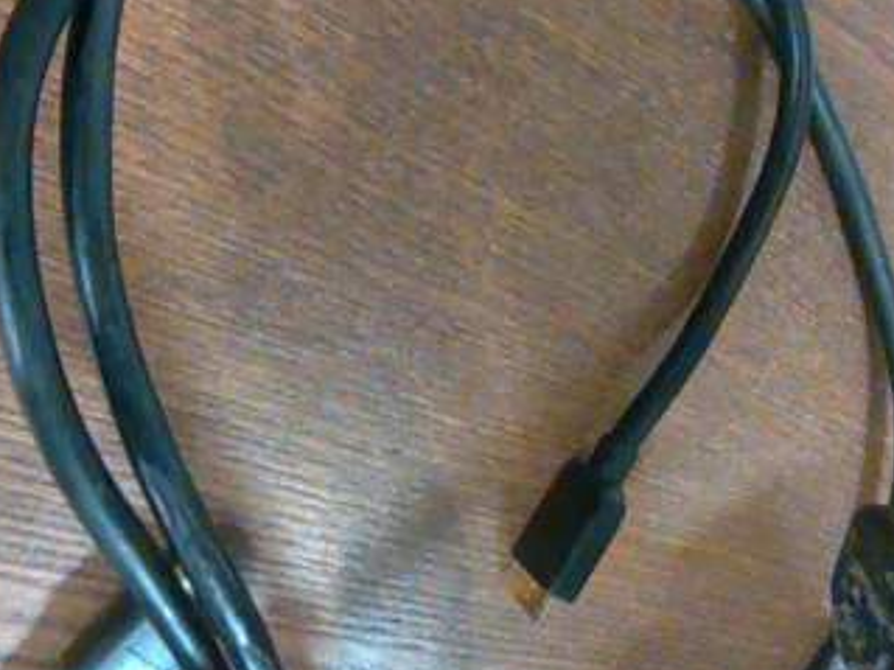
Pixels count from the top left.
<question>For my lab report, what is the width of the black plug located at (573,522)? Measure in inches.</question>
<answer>A grasp on the black plug located at (573,522) requires a jaw opening of about 0.5 inches.</answer>
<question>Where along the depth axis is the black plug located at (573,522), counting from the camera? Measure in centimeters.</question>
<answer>The black plug located at (573,522) has a depth from the camera of 16.5 centimeters.</answer>
